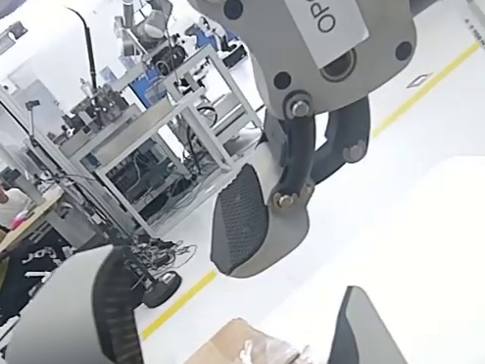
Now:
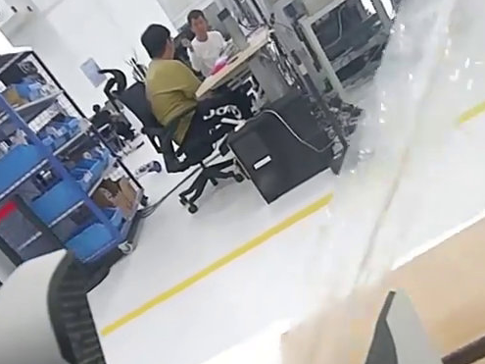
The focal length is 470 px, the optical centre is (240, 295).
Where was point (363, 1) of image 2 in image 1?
[155, 147]
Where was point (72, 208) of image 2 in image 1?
out of view
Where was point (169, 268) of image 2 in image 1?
out of view
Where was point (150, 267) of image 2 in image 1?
out of view
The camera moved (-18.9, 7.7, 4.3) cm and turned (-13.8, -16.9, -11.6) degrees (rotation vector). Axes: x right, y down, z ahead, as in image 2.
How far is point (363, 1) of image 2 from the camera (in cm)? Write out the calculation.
Match in image 1: (155, 147)
Lens distortion: too large to triangulate
Depth by eye ≈ 358.9 cm
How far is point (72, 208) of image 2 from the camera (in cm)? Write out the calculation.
Match in image 1: out of view, so can't triangulate
Depth by eye ≈ 342.9 cm
